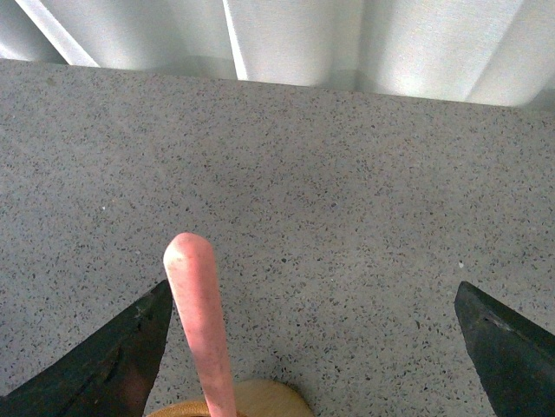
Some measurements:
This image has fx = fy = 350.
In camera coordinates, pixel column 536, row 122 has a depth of 30.1 cm.
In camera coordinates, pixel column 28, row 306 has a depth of 28.1 cm.
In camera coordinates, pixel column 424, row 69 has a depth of 29.8 cm.
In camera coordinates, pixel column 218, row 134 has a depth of 32.9 cm.
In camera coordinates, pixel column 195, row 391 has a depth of 24.4 cm.
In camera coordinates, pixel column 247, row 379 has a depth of 24.3 cm.
